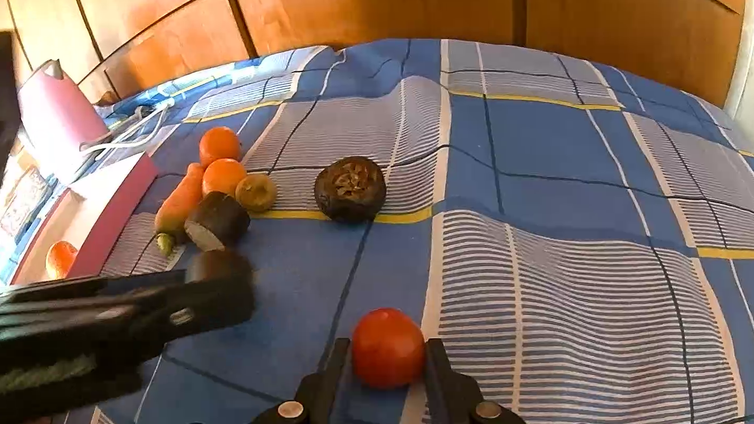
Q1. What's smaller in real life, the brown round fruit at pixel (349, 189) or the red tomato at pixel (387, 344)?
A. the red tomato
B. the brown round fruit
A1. A. the red tomato

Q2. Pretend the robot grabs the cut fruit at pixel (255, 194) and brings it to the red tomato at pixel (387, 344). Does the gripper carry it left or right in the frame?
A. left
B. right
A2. B. right

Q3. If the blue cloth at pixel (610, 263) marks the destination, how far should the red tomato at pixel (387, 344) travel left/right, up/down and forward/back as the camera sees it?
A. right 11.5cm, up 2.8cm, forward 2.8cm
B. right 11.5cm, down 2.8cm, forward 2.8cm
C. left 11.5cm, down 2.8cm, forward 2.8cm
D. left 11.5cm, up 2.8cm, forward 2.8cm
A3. A. right 11.5cm, up 2.8cm, forward 2.8cm

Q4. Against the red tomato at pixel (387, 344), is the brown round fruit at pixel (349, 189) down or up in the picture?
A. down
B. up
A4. B. up

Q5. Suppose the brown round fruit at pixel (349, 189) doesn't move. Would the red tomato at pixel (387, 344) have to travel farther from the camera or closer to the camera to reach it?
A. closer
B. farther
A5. B. farther

